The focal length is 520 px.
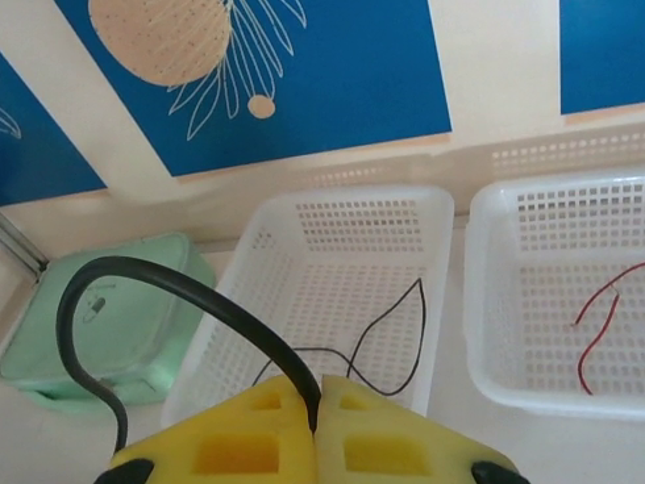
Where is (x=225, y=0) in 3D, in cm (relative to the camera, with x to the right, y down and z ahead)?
(-10.6, -26.6, 55.3)

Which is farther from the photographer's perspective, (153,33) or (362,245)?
(362,245)

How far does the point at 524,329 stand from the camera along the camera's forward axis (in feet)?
1.880

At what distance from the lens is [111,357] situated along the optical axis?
0.624m

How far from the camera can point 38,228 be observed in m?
0.929

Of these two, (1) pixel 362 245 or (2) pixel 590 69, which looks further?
(1) pixel 362 245

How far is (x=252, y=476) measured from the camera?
6.2cm

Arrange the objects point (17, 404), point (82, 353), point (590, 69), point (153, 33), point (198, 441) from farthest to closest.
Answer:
point (17, 404)
point (82, 353)
point (153, 33)
point (590, 69)
point (198, 441)

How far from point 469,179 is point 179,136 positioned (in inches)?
15.86

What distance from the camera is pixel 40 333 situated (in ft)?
2.273

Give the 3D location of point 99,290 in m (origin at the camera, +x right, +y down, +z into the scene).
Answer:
(-0.311, 0.067, 0.714)

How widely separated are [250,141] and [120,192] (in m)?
0.266

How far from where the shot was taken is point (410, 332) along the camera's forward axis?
613mm

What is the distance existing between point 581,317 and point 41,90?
2.402 feet

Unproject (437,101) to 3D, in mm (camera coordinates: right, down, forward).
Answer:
(137, -167, 614)

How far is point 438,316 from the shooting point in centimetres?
50.3

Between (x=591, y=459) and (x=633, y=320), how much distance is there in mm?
154

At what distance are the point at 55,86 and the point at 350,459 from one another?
74.5 cm

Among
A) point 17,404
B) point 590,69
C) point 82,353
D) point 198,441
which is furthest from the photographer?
point 17,404

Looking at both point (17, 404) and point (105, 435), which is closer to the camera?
point (105, 435)

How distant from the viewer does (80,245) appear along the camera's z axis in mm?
949

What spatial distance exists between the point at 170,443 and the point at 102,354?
628mm

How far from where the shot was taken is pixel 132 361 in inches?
23.96
